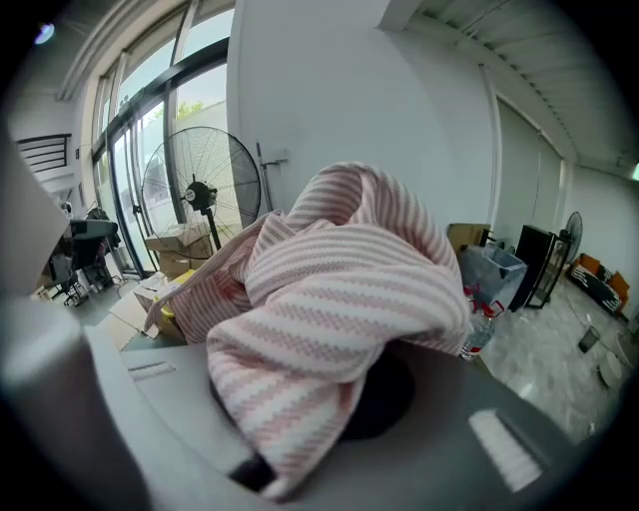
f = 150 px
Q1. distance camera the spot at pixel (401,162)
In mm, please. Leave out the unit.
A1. 890

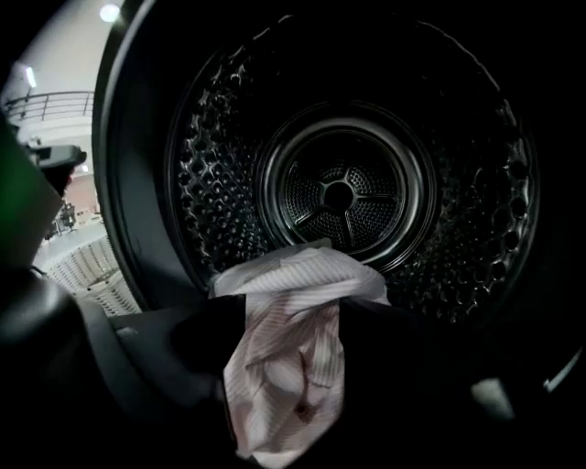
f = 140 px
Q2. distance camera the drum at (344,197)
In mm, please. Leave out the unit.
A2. 415

